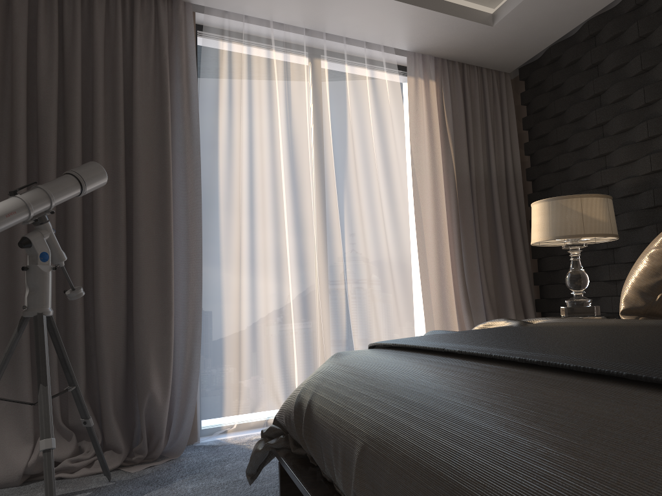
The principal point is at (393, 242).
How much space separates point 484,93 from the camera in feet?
14.4

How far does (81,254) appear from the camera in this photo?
9.15ft

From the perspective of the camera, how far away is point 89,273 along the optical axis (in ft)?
9.43

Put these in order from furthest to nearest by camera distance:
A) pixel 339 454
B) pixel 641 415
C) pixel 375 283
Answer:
pixel 375 283 > pixel 339 454 > pixel 641 415

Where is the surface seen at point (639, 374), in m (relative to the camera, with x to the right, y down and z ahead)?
(0.36, 0.19, 0.83)

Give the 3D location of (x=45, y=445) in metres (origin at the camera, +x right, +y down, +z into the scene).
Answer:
(-1.21, 0.71, 1.98)

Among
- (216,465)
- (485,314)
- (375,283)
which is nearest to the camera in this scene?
(216,465)

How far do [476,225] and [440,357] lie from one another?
283 centimetres

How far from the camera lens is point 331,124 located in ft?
12.3

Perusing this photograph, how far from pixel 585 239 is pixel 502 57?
1.67 meters

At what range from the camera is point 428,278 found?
3.95 meters

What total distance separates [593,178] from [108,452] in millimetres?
3160

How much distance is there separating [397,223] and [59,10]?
228 centimetres

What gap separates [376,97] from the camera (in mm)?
3931

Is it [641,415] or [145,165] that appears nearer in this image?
[641,415]

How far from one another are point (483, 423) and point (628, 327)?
2.45 feet

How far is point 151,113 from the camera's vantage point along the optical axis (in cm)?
309

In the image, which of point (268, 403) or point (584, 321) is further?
point (268, 403)

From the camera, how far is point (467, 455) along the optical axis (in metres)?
0.85

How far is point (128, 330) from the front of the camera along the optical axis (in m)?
2.92

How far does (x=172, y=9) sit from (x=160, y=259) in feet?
4.83

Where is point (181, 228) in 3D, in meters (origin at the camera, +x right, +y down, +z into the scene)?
(-1.15, -0.08, 3.08)

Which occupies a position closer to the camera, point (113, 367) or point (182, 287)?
point (113, 367)
